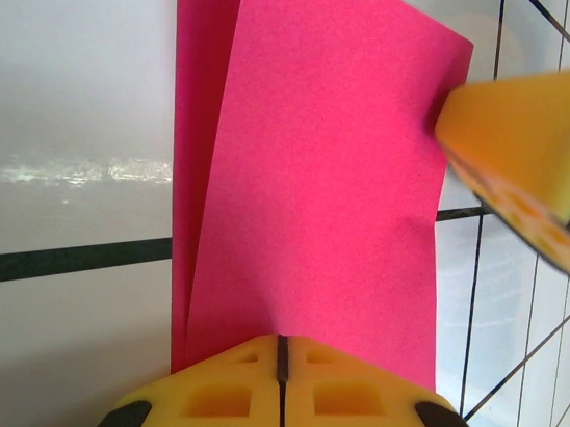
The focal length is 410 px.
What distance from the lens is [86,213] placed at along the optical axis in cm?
6.4

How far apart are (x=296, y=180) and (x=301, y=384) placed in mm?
42

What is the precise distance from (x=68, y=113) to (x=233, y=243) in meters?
0.037

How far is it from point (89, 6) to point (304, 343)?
0.071 metres

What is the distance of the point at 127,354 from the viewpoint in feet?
0.235

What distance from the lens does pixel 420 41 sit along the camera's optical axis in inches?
4.33

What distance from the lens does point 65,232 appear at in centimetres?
6.2

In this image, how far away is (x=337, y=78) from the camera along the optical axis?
0.094m

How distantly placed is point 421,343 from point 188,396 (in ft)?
0.309

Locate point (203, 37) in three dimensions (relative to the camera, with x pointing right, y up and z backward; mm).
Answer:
(-15, 32, -73)

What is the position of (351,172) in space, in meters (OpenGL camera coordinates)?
(0.016, 0.010, -0.101)

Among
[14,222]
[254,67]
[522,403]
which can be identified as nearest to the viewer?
[14,222]

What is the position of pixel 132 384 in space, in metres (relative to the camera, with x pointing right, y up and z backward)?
(-0.027, -0.031, -0.073)

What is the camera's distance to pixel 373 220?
110 millimetres

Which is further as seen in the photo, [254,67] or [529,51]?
[529,51]

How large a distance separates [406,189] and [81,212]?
0.280 feet

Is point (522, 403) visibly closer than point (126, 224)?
No

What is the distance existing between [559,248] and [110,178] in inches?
4.32

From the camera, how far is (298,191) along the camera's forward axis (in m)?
0.091

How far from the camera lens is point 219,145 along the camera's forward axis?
0.256ft

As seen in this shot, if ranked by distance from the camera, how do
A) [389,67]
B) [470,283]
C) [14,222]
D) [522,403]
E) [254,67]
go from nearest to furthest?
[14,222], [254,67], [389,67], [470,283], [522,403]

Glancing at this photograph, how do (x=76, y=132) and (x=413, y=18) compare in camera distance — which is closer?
(x=76, y=132)

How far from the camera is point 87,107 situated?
6.2 centimetres
